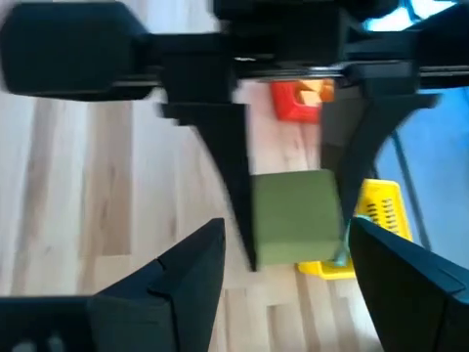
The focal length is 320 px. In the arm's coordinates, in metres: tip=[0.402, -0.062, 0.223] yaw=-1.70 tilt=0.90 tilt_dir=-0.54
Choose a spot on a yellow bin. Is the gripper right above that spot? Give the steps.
Yellow bin: at (380, 201)
Going straight down, the gripper lands at: (258, 247)
Error right in the image ≈ 0.267 m
Error up in the image ≈ 0.124 m
Image right, in the arm's axes = (cos(yaw), sin(yaw)) = (cos(-1.70), sin(-1.70)) = (-0.129, -0.992)
Image up, in the arm's axes = (-sin(yaw), cos(yaw)) = (0.992, -0.129)
Move = error right * image right + error up * image up = 0.267 * (-0.129, -0.992) + 0.124 * (0.992, -0.129) = (0.089, -0.281) m
Target = tip + move = (0.402, -0.062) + (0.089, -0.281) = (0.491, -0.343) m
Length of the move = sqrt(0.089^2 + (-0.281)^2) = 0.295 m
Lined up (within 0.02 m)? 0.295 >= 0.02, so no
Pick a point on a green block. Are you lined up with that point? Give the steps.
Green block: at (298, 229)
Going straight down, the gripper lands at: (258, 247)
Error right in the image ≈ 0.013 m
Error up in the image ≈ 0.007 m
Image right, in the arm's axes = (cos(yaw), sin(yaw)) = (cos(-1.70), sin(-1.70)) = (-0.129, -0.992)
Image up, in the arm's axes = (-sin(yaw), cos(yaw)) = (0.992, -0.129)
Move = error right * image right + error up * image up = 0.013 * (-0.129, -0.992) + 0.007 * (0.992, -0.129) = (0.005, -0.014) m
Target = tip + move = (0.402, -0.062) + (0.005, -0.014) = (0.407, -0.076) m
Length of the move = sqrt(0.005^2 + (-0.014)^2) = 0.015 m
Lined up (within 0.02 m)? 0.015 < 0.02, so yes
